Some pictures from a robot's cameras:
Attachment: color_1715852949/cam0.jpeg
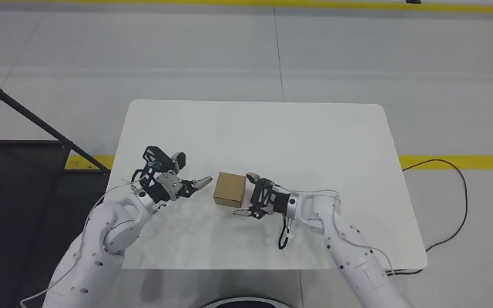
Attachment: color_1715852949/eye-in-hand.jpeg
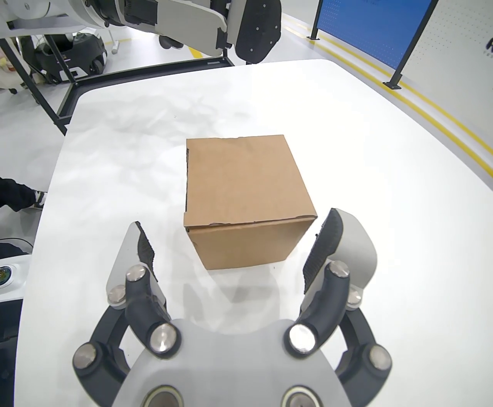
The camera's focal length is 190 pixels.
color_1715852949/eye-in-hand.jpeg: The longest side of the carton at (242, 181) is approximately 115 mm.
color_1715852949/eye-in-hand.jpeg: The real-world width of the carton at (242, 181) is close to 80 mm.
